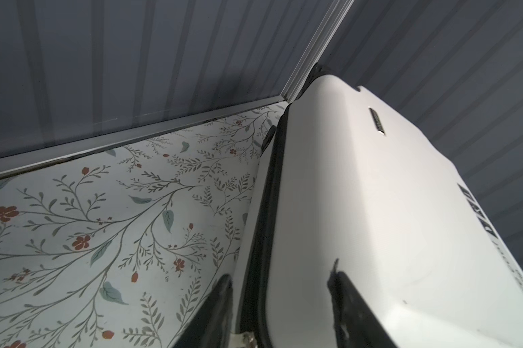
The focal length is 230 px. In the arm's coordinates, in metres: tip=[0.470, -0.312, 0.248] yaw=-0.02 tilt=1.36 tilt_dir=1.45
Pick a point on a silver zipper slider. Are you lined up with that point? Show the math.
Silver zipper slider: pixel (249, 344)
Going straight down, the gripper lands: below the image
Gap right in the image: about 0.020 m
Gap up in the image: about 0.000 m
Image right, in the arm's axes = (cos(yaw), sin(yaw)) = (cos(-0.02), sin(-0.02)) = (1.000, -0.020)
Image up, in the arm's axes = (-sin(yaw), cos(yaw)) = (0.020, 1.000)
Move = gap right * image right + gap up * image up = 0.020 * (1.000, -0.020) + 0.000 * (0.020, 1.000) = (0.020, 0.000) m
New position = tip + move = (0.470, -0.312) + (0.020, 0.000) = (0.490, -0.312) m
Distance to move = sqrt(0.020^2 + 0.000^2) = 0.02000 m
Lined up (within 0.02 m)? 0.02000 >= 0.02, so no
